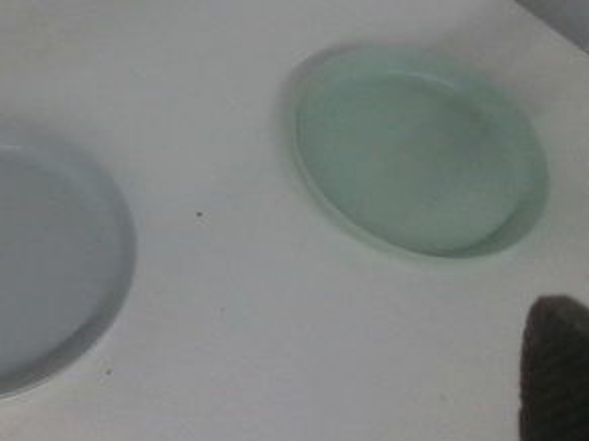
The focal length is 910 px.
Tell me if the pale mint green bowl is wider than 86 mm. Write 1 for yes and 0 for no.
1

